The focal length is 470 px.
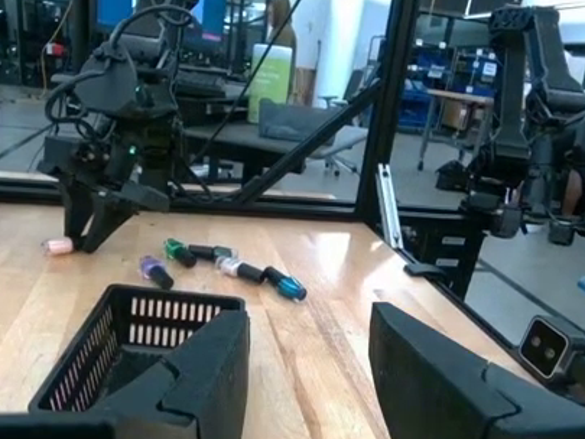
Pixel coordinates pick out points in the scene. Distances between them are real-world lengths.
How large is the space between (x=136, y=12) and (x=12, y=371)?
1.445 feet

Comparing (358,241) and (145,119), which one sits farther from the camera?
(358,241)

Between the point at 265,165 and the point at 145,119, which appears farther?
the point at 265,165

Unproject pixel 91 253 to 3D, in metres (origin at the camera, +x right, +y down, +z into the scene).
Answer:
(-0.245, 0.042, 0.555)

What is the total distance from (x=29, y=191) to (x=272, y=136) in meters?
0.59

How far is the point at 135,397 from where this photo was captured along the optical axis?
61 millimetres

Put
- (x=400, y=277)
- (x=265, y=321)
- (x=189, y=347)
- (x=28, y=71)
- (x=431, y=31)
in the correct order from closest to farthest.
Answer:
(x=189, y=347) < (x=265, y=321) < (x=400, y=277) < (x=28, y=71) < (x=431, y=31)

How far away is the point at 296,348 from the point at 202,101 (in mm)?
841

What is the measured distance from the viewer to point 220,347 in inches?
3.09

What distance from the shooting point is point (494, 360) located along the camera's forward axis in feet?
1.51

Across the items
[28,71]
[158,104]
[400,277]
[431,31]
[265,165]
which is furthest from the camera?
[431,31]

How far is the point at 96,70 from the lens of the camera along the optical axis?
0.49 metres

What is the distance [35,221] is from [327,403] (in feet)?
1.58

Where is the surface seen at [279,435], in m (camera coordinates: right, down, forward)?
(-0.009, 0.153, 0.324)

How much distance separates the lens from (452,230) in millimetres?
868

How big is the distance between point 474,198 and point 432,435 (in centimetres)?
88.4

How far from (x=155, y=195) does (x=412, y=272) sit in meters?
0.35

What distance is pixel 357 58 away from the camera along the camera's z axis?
15.120ft

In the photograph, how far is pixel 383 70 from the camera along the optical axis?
0.75m

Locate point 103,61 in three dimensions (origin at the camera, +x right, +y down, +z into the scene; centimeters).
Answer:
(-20.2, -16.8, 49.1)

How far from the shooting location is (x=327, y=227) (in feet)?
2.54

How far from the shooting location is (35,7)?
3943 millimetres

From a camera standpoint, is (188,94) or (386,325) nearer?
(386,325)
